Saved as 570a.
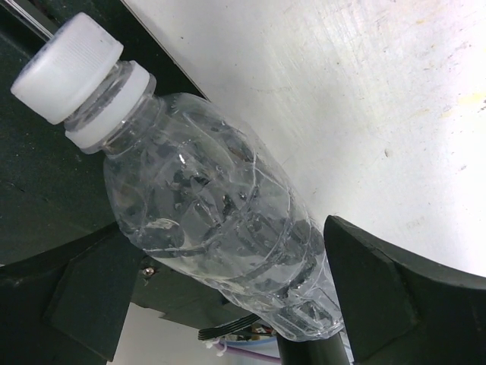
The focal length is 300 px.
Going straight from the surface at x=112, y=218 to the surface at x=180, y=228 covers 8.6 cm.
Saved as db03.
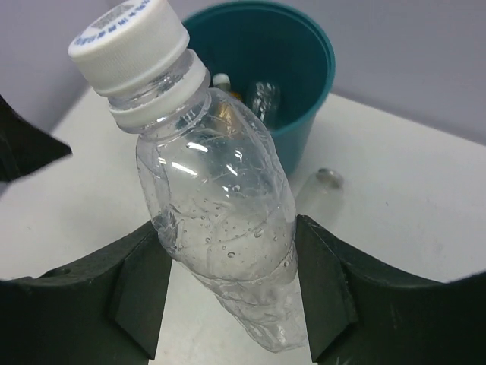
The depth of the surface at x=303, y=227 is 12.8 cm.
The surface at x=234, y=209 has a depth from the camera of 11.8 cm.
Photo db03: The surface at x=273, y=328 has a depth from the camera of 18.1 cm.
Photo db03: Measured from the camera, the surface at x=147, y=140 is 10.8 cm away.
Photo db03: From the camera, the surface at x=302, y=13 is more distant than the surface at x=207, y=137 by 30.3 cm.
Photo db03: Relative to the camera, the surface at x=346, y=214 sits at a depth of 58.0 cm.
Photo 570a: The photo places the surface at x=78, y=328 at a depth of 8.6 cm.
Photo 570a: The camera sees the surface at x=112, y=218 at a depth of 16.7 cm.
